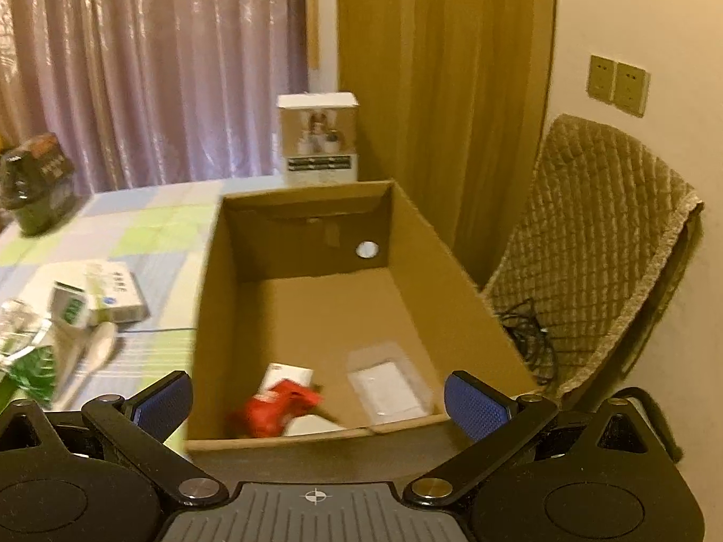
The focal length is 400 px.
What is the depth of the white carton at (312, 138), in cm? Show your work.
True size ≈ 12.7 cm
Endpoints: (279, 140), (356, 137)
Apparent size = √((356 - 279)² + (140 - 137)²) = 77 px
Depth = focal length · true size / apparent size = 400 · 12.7 / 77 = 66.0 cm
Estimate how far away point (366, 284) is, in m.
0.511
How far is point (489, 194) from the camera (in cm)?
89.1
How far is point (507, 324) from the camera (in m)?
0.826
